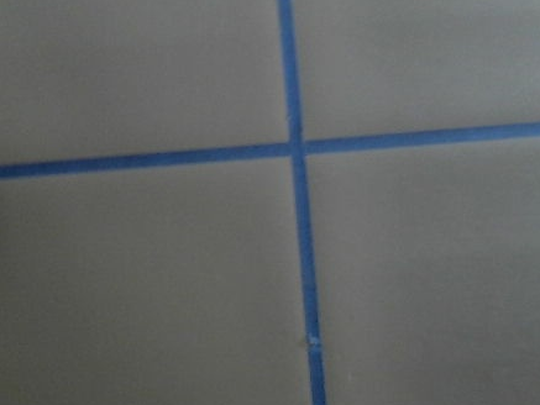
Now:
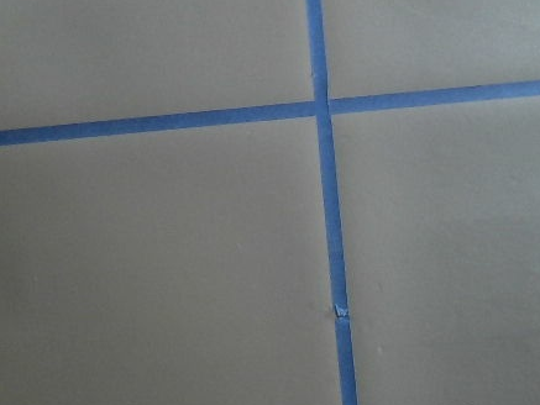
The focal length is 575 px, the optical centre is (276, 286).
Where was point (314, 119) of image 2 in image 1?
[289, 159]
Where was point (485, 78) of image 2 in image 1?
[452, 122]
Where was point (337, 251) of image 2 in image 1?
[311, 284]
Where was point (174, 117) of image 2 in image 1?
[158, 156]
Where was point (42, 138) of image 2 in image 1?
[32, 174]
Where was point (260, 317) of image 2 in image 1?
[236, 346]
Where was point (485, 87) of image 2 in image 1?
[452, 130]
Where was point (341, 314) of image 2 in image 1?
[314, 343]
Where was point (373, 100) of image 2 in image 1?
[346, 142]
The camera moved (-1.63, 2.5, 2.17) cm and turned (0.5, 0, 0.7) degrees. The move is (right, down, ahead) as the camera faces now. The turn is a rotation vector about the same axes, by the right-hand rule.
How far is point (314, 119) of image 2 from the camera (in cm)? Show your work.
In image 1: (289, 159)
Lens distortion: small
Without the rotation = (289, 159) rotated by (-0.5, 0, -0.7) degrees = (287, 164)
Shift in y = 164 − 119 = 45 px
Pixels from centre = 164 − 286 = -122 px
Depth = (focal length × move down − pixels from centre × move ahead) ÷ shift = (575 × 2.5 − (-122) × 2.17) ÷ 45 = (1437.5 − (-264.74)) ÷ 45 = 1702.24 ÷ 45 = 37.8 cm
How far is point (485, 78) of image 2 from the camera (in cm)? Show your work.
In image 1: (452, 122)
Lens distortion: small
Without the rotation = (452, 122) rotated by (-0.5, 0, -0.7) degrees = (450, 125)
Shift in y = 125 − 78 = 47 px
Pixels from centre = 125 − 286 = -161 px
Depth = (focal length × move down − pixels from centre × move ahead) ÷ shift = (575 × 2.5 − (-161) × 2.17) ÷ 47 = (1437.5 − (-349.37)) ÷ 47 = 1786.87 ÷ 47 = 38.0 cm
